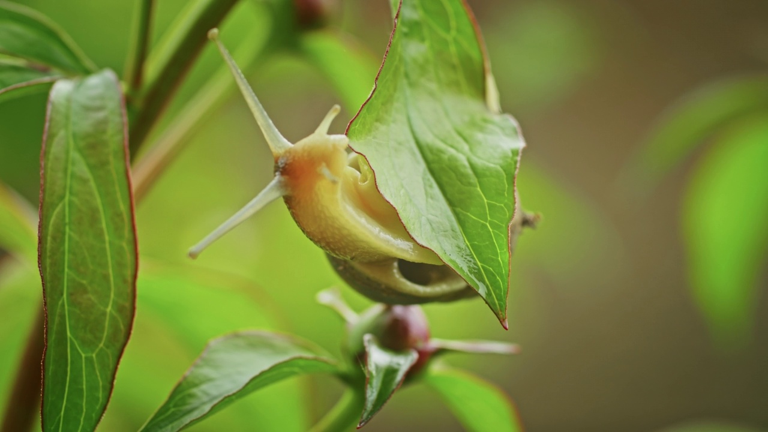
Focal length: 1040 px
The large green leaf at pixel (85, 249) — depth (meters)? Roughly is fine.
around 0.11 meters
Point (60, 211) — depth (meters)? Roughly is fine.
around 0.11 meters
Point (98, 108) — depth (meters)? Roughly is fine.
around 0.12 meters
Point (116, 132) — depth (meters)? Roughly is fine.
around 0.12 meters
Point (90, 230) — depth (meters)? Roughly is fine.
around 0.11 meters
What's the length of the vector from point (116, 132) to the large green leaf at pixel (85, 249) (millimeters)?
around 14 millimeters
